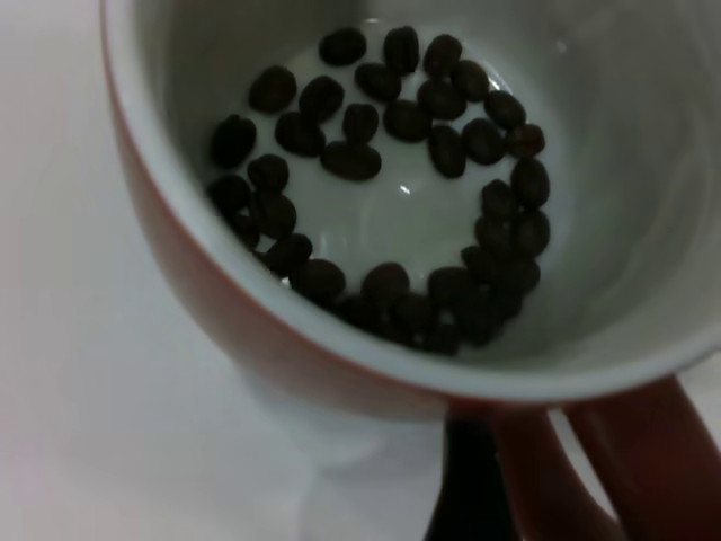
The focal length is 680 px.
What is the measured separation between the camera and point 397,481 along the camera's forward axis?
0.482 feet

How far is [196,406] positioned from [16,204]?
2.15 inches

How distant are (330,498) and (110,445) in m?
0.046

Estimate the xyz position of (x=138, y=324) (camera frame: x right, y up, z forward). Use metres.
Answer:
(-0.044, -0.010, 0.142)

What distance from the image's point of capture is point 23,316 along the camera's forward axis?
0.455 ft

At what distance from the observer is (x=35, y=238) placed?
0.458 ft

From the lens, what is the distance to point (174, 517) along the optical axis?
0.141 metres

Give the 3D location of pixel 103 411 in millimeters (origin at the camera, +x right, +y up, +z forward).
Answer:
(-51, -28, 140)

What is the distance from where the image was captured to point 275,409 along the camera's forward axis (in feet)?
0.474

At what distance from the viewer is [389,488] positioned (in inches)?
5.78

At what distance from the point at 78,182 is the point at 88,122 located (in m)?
0.013

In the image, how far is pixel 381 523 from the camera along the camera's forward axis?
14.6cm

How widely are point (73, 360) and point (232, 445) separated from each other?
37 mm

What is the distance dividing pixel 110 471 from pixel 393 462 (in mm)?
58

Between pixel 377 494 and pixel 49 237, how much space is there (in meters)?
0.086

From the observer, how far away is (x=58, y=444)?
0.455 feet

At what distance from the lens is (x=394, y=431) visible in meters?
0.148

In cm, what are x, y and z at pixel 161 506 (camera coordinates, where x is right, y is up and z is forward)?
(-3.9, -4.7, 14.1)
